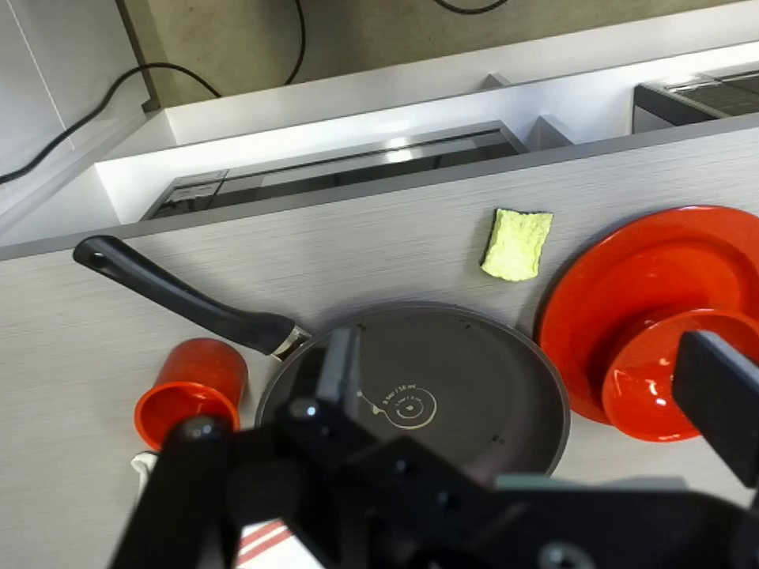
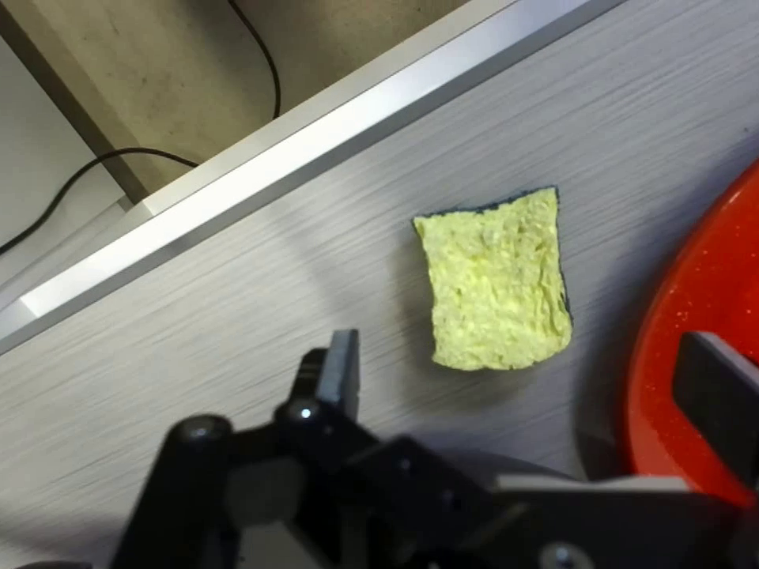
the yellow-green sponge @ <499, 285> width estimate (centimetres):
5
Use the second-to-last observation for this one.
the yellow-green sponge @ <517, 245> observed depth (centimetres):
53
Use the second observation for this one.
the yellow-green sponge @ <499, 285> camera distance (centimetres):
22
